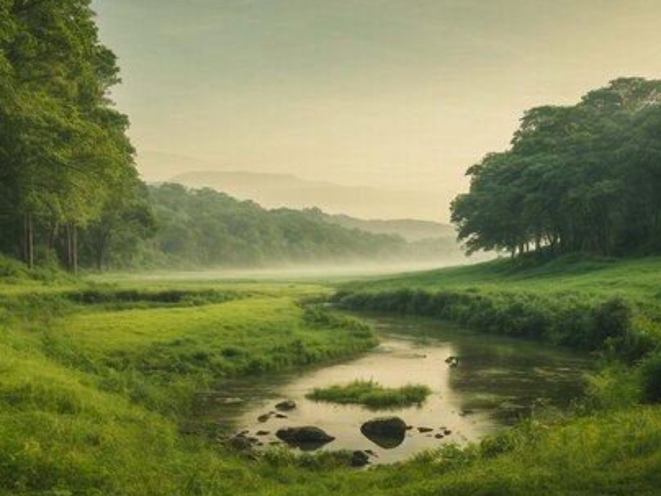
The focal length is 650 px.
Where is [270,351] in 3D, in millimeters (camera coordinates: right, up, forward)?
(-3429, -5885, 36653)

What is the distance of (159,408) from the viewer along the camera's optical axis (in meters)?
23.3

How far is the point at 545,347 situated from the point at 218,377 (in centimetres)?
2159

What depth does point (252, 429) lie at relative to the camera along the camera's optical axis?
22509mm

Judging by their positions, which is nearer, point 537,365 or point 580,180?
point 537,365

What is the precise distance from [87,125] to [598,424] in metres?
44.2

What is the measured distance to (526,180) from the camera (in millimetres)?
80949

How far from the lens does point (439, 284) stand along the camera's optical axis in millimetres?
80317

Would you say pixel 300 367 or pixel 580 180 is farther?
pixel 580 180

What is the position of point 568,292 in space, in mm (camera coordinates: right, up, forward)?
(18419, -3441, 50924)

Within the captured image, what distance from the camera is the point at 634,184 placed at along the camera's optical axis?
6990 cm

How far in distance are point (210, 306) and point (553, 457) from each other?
4014cm

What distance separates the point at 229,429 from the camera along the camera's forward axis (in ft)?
73.9

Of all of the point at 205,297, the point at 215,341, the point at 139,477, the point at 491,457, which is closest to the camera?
the point at 139,477

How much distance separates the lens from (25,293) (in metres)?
40.0

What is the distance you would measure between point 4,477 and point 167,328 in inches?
1059

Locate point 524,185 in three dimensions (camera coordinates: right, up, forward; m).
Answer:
(23.68, 7.60, 80.30)

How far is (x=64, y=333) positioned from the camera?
1306 inches

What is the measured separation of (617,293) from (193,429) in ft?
106

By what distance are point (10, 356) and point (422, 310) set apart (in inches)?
1904

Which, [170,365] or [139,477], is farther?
[170,365]

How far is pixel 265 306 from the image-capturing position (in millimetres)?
55115

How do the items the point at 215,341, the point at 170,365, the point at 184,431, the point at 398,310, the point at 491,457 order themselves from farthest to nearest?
1. the point at 398,310
2. the point at 215,341
3. the point at 170,365
4. the point at 184,431
5. the point at 491,457
